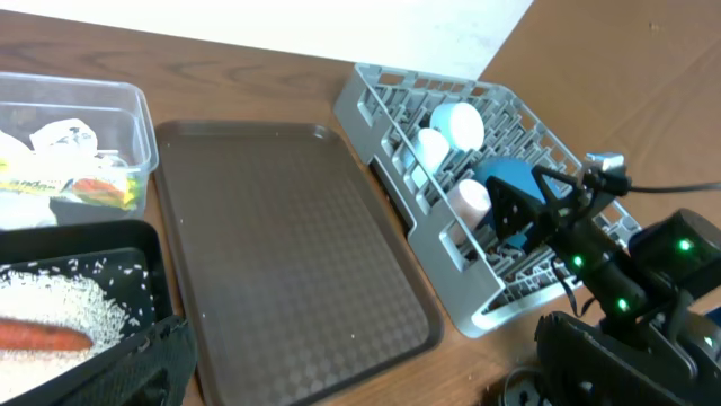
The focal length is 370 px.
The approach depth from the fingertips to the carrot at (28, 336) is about 141 mm.
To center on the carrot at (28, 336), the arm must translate left.
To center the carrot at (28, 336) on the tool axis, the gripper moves 265 mm left and 149 mm down.
